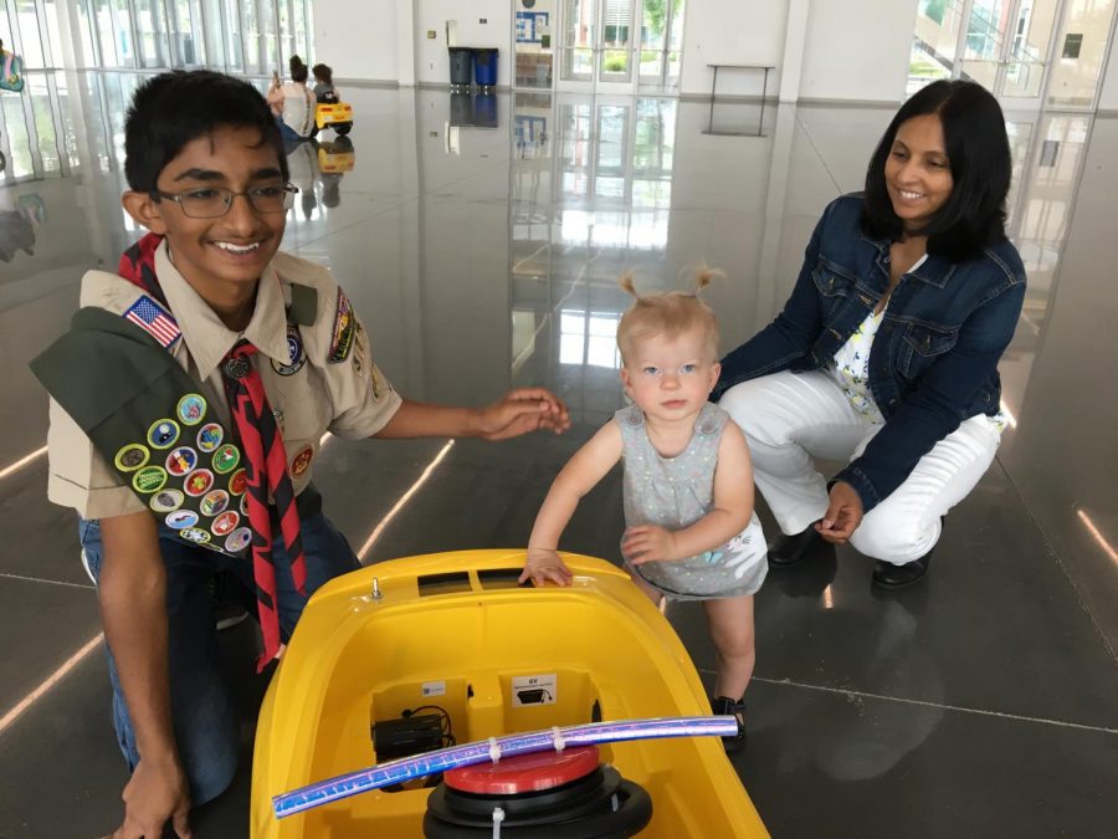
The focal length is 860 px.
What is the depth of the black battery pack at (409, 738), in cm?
118.6
